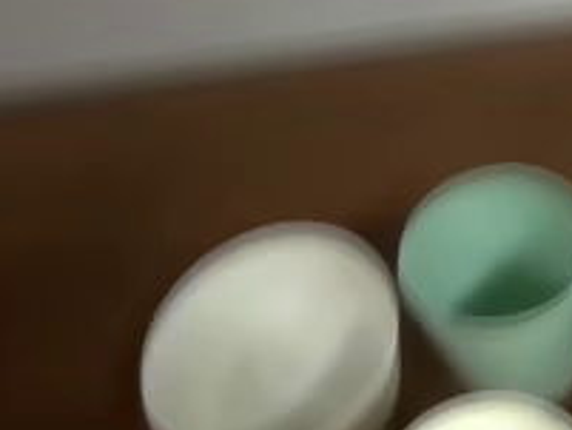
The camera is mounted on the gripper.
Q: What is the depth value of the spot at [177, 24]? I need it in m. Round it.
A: Roughly 0.66 m from the viewpoint.
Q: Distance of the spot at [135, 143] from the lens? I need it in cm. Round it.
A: About 64 cm.
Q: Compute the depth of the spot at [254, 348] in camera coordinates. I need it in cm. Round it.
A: Close to 48 cm.
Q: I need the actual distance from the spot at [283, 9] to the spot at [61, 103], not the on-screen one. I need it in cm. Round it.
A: About 18 cm apart.
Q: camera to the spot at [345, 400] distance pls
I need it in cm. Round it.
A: The spot at [345, 400] sits about 44 cm away.
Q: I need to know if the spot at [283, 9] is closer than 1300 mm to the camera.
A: yep
